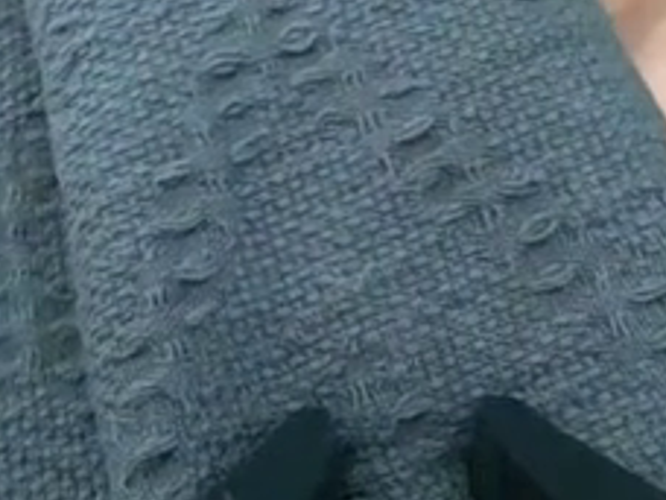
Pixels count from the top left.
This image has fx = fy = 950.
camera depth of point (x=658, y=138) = 5.3 inches.
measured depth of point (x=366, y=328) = 5.1 inches.
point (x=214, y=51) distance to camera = 5.9 inches.
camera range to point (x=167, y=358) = 5.1 inches.
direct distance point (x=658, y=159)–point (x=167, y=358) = 2.9 inches.
